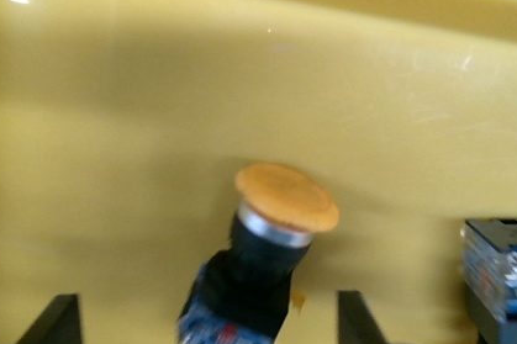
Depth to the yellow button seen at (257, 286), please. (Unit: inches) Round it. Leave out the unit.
7
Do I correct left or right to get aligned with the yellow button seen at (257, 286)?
right
